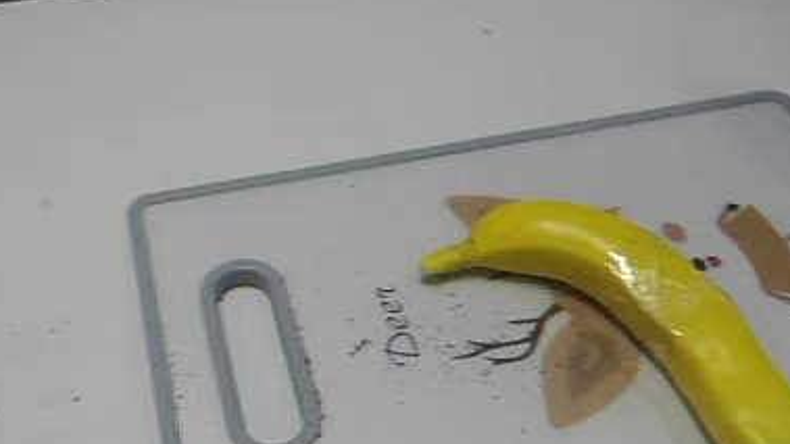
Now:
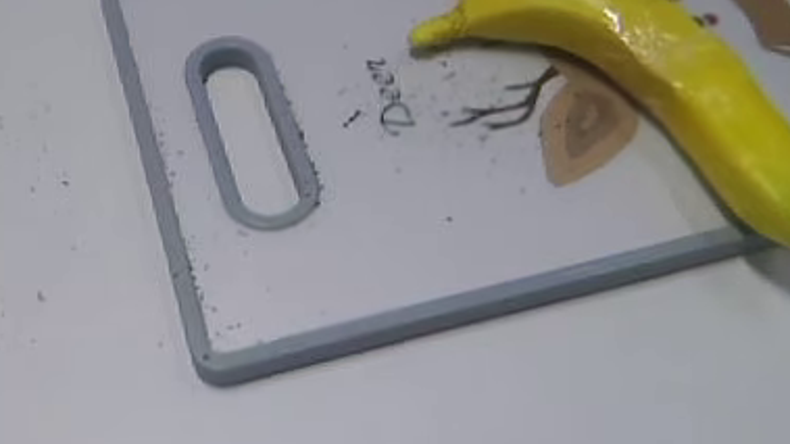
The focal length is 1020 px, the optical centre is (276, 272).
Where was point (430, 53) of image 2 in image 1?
[439, 281]
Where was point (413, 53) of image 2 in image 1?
[423, 280]
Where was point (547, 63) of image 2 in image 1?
[552, 298]
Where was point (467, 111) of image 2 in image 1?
[472, 345]
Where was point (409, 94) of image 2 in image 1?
[416, 324]
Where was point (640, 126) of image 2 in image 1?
[643, 367]
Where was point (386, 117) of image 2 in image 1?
[392, 347]
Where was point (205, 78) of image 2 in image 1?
[220, 297]
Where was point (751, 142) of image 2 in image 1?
[748, 400]
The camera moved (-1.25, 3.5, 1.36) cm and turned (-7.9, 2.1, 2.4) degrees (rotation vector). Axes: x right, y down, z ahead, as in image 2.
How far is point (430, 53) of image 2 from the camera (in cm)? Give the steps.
In image 1: (439, 281)
Lens distortion: small
Without the rotation = (439, 281) rotated by (7.9, -2.1, -2.4) degrees = (399, 134)
Parallax in y = 134 - 53 = 81 px
Pixels from centre = 134 - 272 = -138 px
Depth = (focal length * move down - pixels from centre * move ahead) / parallax = (1020 * 3.5 - (-138) * 1.36) / 81 = (3570 - (-187.68)) / 81 = 3757.68 / 81 = 46.4 cm
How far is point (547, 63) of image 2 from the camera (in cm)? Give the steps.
In image 1: (552, 298)
Lens distortion: small
Without the rotation = (552, 298) rotated by (7.9, -2.1, -2.4) degrees = (512, 146)
Parallax in y = 146 - 63 = 83 px
Pixels from centre = 146 - 272 = -126 px
Depth = (focal length * move down - pixels from centre * move ahead) / parallax = (1020 * 3.5 - (-126) * 1.36) / 83 = (3570 - (-171.36)) / 83 = 3741.36 / 83 = 45.1 cm
